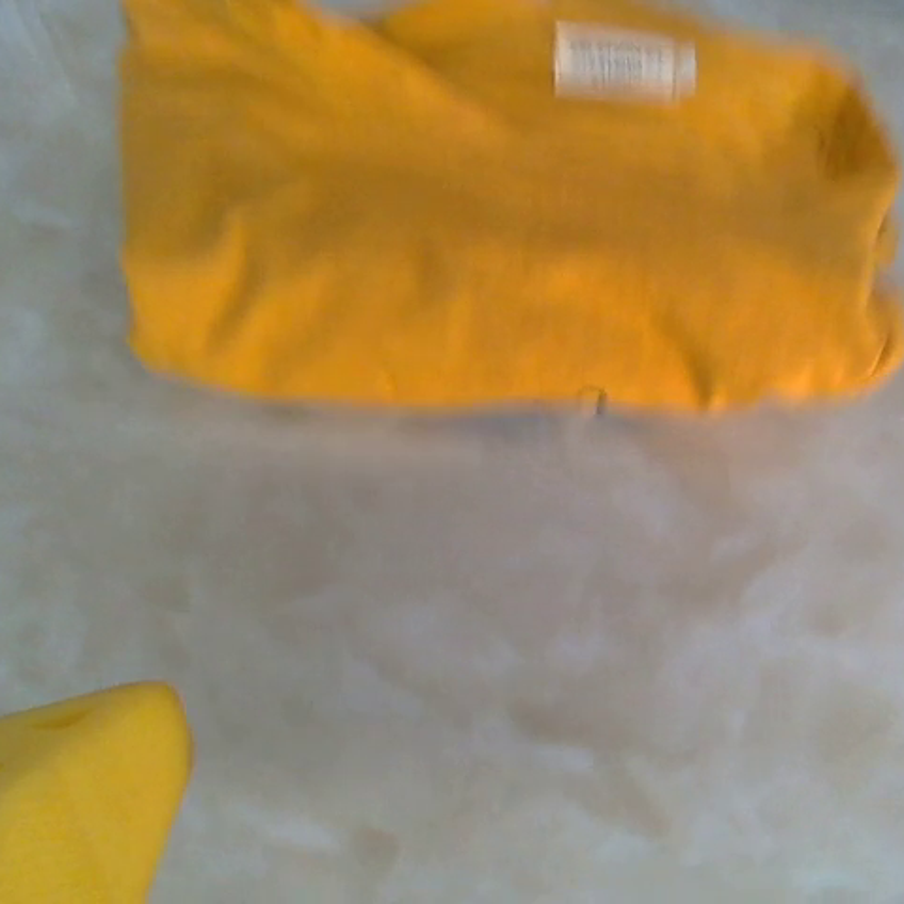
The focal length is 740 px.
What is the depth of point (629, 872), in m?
0.189
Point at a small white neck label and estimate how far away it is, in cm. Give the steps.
Pixel: (624, 63)
Opposite edges: (554, 57), (697, 68)
Apparent span = √((697 − 554)² + (68 − 57)²) = 143 px
True span ≈ 4.7 cm
Depth = focal length × true span ÷ apparent span = 740 × 4.7 ÷ 143 = 24.3 cm
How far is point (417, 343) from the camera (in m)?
0.215
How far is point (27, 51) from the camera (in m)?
0.293
